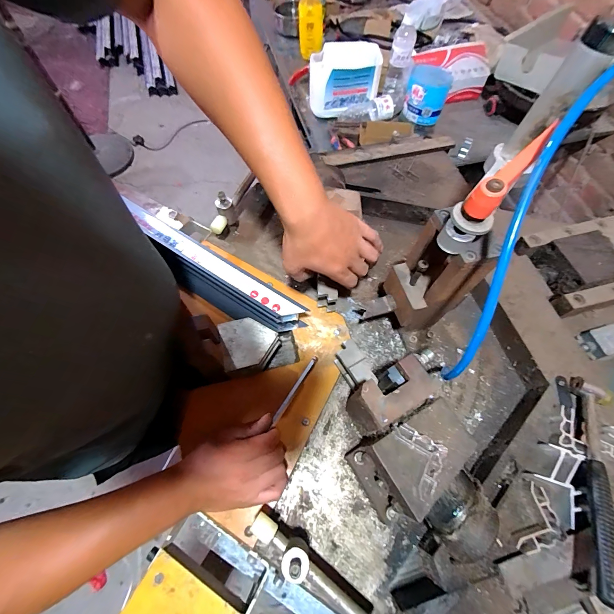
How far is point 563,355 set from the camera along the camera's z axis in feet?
1.439

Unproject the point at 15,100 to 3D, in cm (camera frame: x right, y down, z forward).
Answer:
(-17.1, -12.1, 17.6)

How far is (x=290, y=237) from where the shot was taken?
1.132 feet

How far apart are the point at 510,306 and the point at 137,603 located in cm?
63.0

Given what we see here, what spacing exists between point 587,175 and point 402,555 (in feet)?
4.552

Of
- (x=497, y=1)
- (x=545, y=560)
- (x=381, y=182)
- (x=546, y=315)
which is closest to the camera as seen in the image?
(x=545, y=560)

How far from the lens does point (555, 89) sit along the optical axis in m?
0.290

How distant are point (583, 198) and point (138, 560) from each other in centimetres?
216.6

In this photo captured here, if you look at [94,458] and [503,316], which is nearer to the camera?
[94,458]

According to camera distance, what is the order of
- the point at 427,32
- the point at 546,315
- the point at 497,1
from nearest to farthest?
1. the point at 546,315
2. the point at 427,32
3. the point at 497,1

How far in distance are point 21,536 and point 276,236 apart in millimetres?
516

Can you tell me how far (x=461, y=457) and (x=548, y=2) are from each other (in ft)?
5.348

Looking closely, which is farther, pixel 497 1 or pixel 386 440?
pixel 497 1

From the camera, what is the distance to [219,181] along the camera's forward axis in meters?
2.103

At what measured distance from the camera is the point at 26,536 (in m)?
0.279

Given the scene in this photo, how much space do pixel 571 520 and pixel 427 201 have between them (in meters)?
0.499

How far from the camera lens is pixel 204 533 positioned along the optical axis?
41.0cm

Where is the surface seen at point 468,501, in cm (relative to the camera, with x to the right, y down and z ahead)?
(17.4, 20.9, 32.3)

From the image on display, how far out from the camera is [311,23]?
3.624 feet

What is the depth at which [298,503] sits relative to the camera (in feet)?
1.282

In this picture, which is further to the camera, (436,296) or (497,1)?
(497,1)

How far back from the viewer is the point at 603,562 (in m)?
0.294

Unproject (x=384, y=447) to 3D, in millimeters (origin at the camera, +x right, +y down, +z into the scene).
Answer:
(86, 157, 335)
